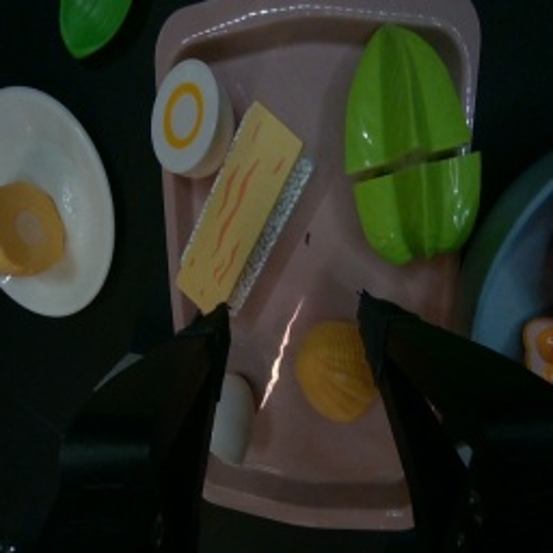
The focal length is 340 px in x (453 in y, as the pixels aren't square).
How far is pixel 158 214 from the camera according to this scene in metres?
0.208

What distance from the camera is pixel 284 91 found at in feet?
0.557

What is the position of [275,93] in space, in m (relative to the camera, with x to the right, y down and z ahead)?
(-0.001, -0.068, 0.171)

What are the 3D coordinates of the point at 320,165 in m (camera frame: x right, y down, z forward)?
(0.022, -0.042, 0.173)

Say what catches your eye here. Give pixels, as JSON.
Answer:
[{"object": "pink tray", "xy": [355, 454]}, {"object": "sliced egg", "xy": [189, 119]}, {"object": "yellow wavy slice", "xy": [245, 206]}]

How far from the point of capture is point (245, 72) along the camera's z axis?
0.172 m

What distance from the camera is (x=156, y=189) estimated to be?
0.207 meters

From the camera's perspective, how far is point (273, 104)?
0.172 meters

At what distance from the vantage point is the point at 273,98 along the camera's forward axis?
0.562ft

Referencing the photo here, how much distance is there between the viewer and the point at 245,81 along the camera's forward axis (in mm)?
172

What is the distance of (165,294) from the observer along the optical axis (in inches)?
8.54
